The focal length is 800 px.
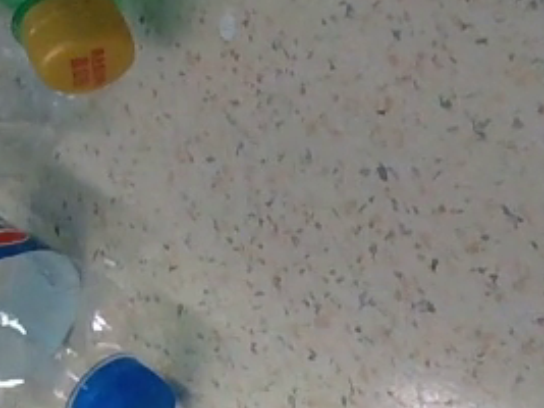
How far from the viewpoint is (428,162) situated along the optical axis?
8.20 inches

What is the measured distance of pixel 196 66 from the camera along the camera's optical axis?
0.872 feet

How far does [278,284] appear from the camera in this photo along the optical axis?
24.7cm

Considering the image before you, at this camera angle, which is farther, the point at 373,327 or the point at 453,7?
the point at 373,327

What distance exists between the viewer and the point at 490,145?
19.6 centimetres

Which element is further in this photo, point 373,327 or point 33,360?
point 33,360

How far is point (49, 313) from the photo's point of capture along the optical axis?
0.923ft

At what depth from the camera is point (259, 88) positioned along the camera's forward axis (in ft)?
0.813

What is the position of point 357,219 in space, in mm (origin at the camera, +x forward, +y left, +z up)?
(225, -24, -4)

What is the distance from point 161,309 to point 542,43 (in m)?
0.160

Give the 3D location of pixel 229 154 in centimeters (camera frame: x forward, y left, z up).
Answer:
(25.8, 1.3, 1.5)

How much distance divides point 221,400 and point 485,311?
0.349 ft

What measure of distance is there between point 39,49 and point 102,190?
70 millimetres

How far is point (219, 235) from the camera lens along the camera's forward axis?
0.263m

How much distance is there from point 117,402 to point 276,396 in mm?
49

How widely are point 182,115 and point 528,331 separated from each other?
5.37 inches

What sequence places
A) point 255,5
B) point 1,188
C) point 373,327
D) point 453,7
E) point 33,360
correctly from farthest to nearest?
point 1,188 > point 33,360 > point 255,5 > point 373,327 > point 453,7

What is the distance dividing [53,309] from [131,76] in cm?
8.4

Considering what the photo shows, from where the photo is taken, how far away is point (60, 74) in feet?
0.814

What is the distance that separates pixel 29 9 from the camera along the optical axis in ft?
0.804

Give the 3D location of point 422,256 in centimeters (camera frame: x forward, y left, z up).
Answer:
(21.1, -4.0, -1.4)

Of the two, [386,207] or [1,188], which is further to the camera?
[1,188]

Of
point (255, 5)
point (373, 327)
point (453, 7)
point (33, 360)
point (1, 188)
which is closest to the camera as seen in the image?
point (453, 7)
